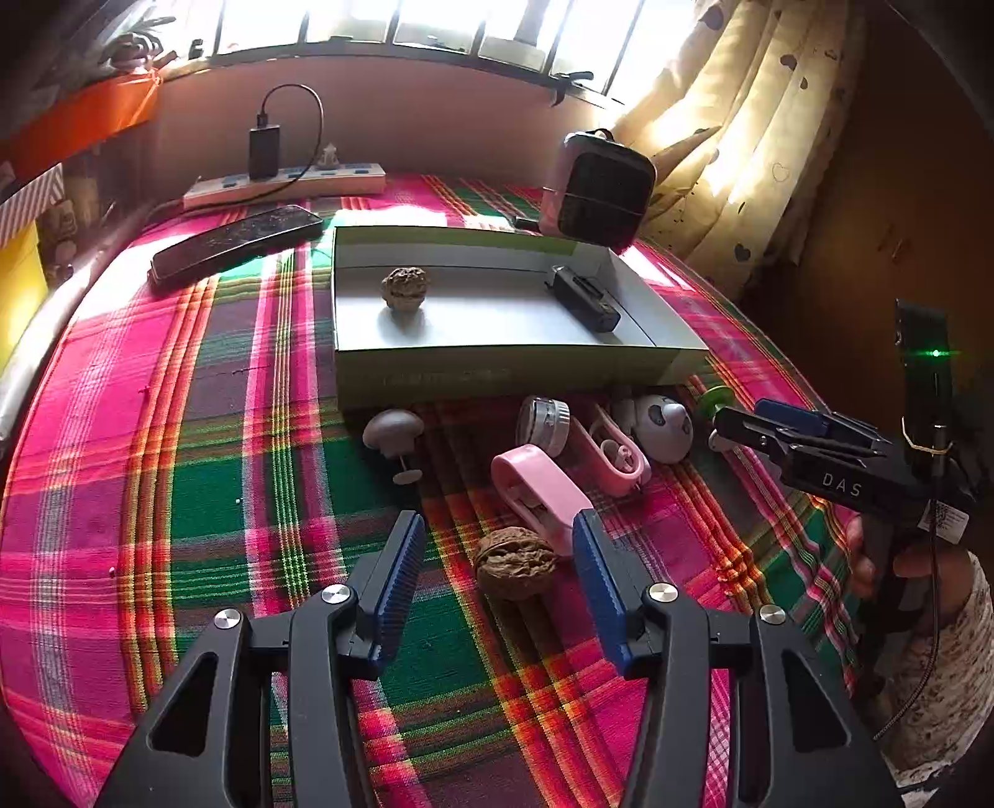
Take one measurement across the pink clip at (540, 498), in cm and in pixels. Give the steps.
True size ≈ 2.6 cm
Opposite edges: (520, 519), (566, 474)
Size in pixels = sqrt((566 - 520)^2 + (519 - 474)^2) = 64 px
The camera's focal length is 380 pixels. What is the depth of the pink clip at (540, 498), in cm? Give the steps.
Distance from the camera = focal length * true size / size in pixels = 380 * 2.6 / 64 = 15.4 cm
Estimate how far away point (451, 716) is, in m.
0.101
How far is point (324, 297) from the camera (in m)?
0.226
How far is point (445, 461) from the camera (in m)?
0.170
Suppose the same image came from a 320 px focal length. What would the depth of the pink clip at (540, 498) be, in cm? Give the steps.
Distance from the camera = focal length * true size / size in pixels = 320 * 2.6 / 64 = 13.0 cm
